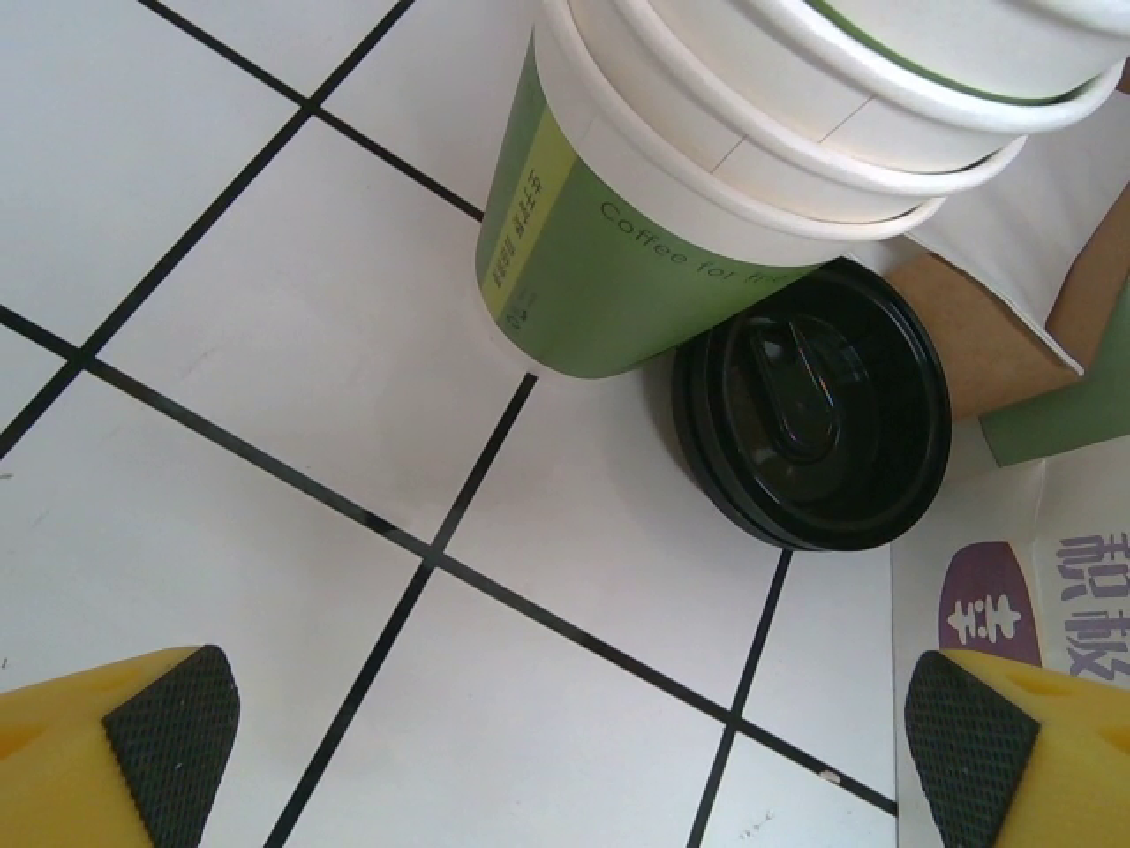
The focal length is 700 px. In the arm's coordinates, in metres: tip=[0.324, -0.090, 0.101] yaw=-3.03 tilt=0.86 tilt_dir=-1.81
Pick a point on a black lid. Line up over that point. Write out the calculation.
Black lid: pixel (814, 401)
Going straight down, the gripper lands at: (431, 674)
Gap right in the picture ≈ 0.113 m
Gap up in the picture ≈ 0.081 m
Picture right, in the arm's axes = (cos(yaw), sin(yaw)) = (cos(-3.03), sin(-3.03)) = (-0.994, -0.111)
Picture up, in the arm's axes = (-sin(yaw), cos(yaw)) = (0.111, -0.994)
Move = gap right × picture right + gap up × picture up = 0.113 × (-0.994, -0.111) + 0.081 × (0.111, -0.994) = (-0.103, -0.093) m
Goal = tip + move = (0.324, -0.090) + (-0.103, -0.093) = (0.221, -0.183) m
Distance to move = √((-0.103)² + (-0.093)²) = 0.139 m
Lined up to begin with (within 0.02 m)? 0.139 ≥ 0.02, so no
